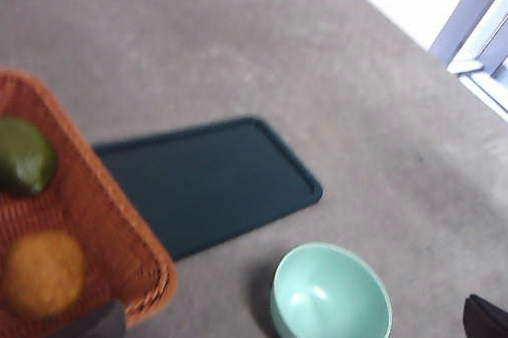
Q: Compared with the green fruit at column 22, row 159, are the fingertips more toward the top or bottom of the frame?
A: The fingertips are nearer the bottom of the frame than the green fruit at column 22, row 159.
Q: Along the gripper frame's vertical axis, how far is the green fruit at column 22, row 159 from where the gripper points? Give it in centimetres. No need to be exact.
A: Move the gripper 3 centimetres down.
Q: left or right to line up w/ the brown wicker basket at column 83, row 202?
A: For the brown wicker basket at column 83, row 202, it's left.
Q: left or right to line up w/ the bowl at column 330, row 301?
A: For the bowl at column 330, row 301, it's right.
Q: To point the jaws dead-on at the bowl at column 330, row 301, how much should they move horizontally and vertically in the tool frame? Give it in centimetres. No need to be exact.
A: You'd move 3 centimetres right and 20 centimetres down.
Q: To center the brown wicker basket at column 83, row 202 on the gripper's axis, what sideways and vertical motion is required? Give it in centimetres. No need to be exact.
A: Move 19 centimetres left and 7 centimetres down.
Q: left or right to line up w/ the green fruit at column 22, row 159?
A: For the green fruit at column 22, row 159, it's left.
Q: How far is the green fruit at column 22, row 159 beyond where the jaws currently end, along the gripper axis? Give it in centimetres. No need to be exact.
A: Roughly 27 centimetres ahead of the tips.
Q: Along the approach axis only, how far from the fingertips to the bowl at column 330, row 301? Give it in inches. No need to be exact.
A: Close to 12 inches.
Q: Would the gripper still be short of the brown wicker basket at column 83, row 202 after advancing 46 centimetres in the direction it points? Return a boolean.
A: false
